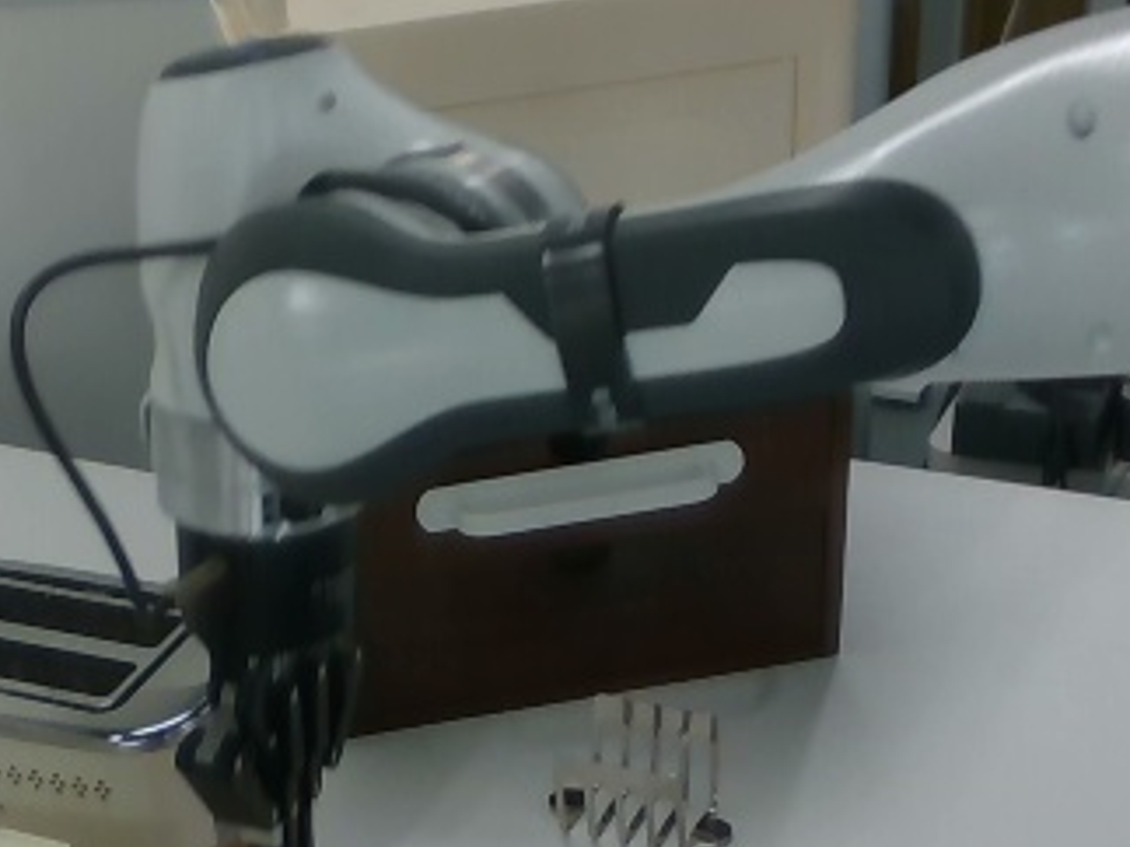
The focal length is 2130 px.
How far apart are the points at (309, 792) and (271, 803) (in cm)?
3.6
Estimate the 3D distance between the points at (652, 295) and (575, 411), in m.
0.05
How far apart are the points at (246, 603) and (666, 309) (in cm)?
26.8
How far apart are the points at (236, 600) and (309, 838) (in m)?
0.14
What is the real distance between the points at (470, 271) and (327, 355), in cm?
5.4
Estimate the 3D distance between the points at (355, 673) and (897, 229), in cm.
39.7
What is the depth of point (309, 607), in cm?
86.4
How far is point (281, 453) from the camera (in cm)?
70.9
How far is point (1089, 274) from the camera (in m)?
0.62
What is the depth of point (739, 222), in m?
0.63
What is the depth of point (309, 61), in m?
0.78
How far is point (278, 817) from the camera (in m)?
0.92
